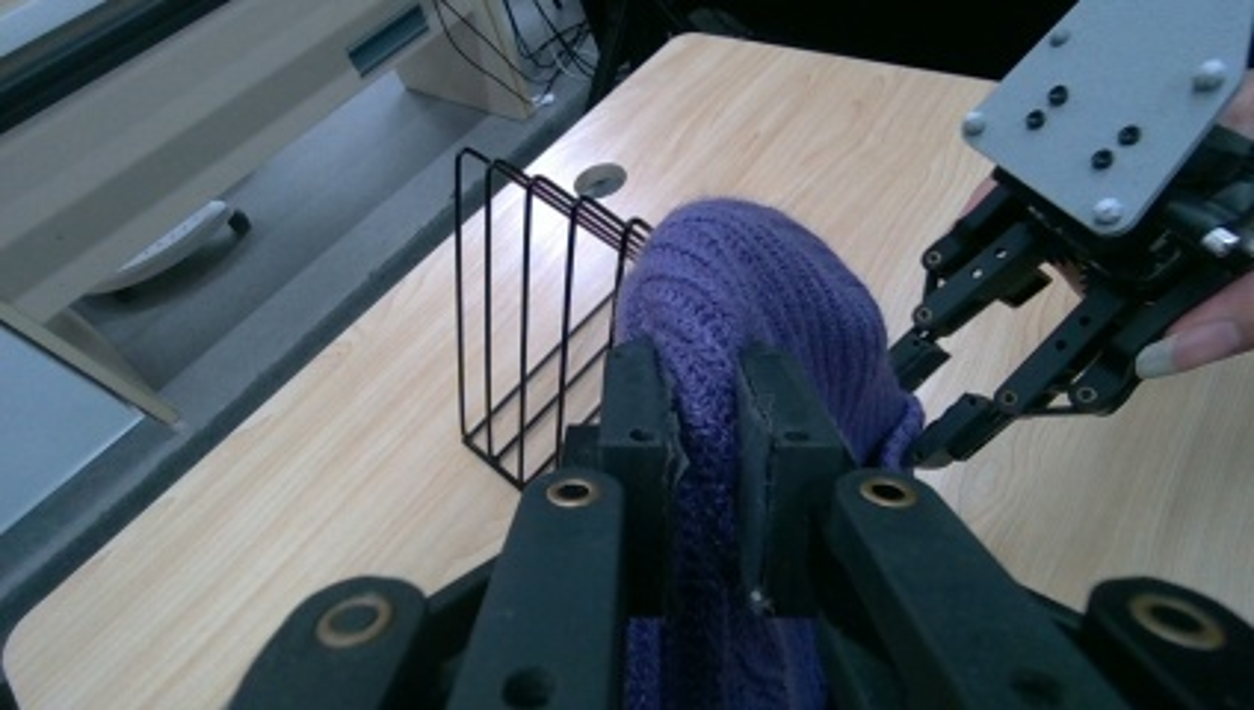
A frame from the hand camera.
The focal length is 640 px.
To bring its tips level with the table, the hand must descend 0.261 metres.
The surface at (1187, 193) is 0.215 metres above the table.
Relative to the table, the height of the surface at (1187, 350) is 0.178 metres.
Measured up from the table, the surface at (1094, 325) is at 0.174 metres.
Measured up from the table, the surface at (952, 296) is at 0.158 metres.
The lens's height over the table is 0.356 metres.
